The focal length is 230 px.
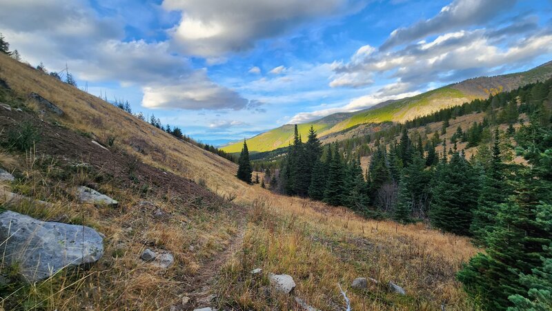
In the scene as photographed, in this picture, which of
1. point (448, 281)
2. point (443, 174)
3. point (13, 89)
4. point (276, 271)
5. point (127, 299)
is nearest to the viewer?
point (127, 299)

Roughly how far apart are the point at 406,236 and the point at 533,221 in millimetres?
9349

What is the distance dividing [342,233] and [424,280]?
399cm

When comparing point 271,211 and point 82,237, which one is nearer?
point 82,237

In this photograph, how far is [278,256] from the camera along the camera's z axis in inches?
197

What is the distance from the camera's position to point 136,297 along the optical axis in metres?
3.02

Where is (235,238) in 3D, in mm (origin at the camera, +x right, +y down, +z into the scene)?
(-1125, 2299, 6512)

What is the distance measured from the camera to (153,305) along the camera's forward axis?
120 inches

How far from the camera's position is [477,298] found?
505 centimetres

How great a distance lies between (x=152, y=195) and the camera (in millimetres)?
7414

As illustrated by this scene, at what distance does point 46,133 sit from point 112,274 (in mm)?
8274

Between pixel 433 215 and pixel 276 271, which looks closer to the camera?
pixel 276 271

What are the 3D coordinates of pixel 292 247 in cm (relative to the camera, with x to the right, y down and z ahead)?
(38, 216, 547)

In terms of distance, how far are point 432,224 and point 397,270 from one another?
70.7ft

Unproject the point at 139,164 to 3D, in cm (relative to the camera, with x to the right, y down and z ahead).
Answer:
(-645, 41, 1105)

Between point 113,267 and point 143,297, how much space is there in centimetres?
66

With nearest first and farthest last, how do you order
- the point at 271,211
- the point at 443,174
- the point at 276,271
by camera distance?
the point at 276,271 < the point at 271,211 < the point at 443,174

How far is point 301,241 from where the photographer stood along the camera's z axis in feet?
21.0

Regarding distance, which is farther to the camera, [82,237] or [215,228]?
[215,228]

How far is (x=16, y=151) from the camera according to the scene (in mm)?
5785

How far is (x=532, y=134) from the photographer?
227 inches

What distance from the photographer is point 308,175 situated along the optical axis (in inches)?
1796

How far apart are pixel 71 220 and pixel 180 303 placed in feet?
7.40
